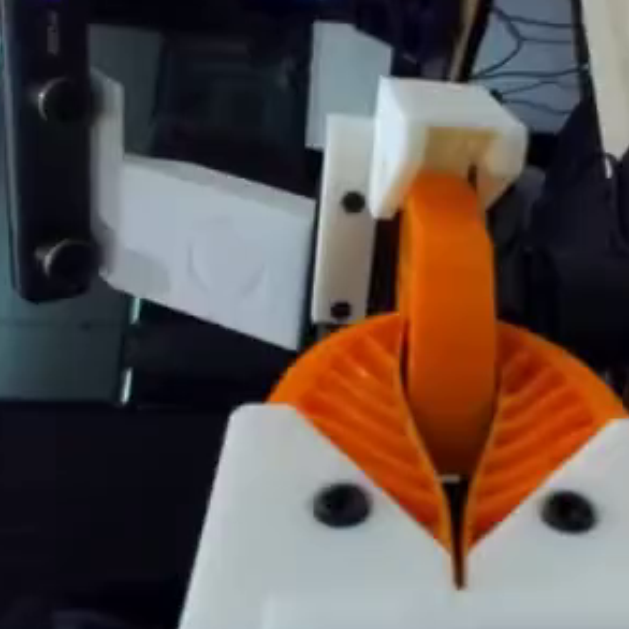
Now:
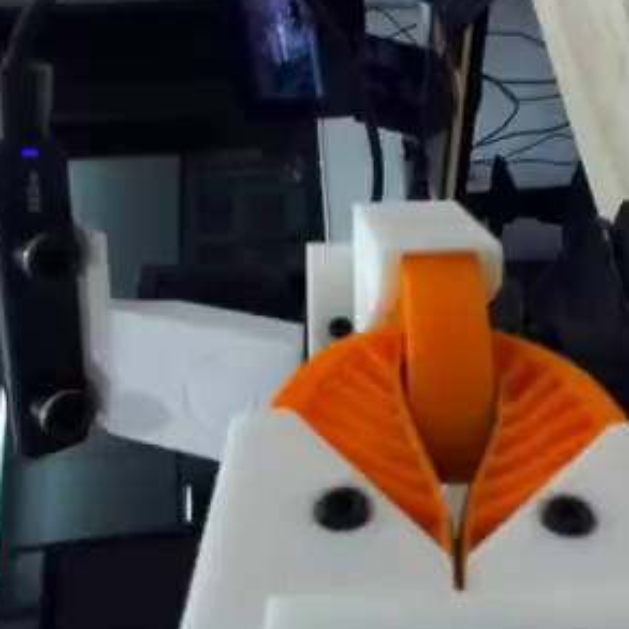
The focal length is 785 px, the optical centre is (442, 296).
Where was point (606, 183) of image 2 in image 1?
[618, 120]
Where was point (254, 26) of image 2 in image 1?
out of view
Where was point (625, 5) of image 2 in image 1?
out of view
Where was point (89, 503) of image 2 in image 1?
[27, 366]
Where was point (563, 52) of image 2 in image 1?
out of view
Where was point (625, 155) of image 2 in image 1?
out of view
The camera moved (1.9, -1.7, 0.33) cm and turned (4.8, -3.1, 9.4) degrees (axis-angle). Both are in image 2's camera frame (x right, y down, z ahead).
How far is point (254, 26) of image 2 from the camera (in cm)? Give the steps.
In image 1: out of view, so can't triangulate
Depth by eye ≈ 211.0 cm
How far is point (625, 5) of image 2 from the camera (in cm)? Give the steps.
In image 1: out of view, so can't triangulate
Depth by eye ≈ 47.4 cm
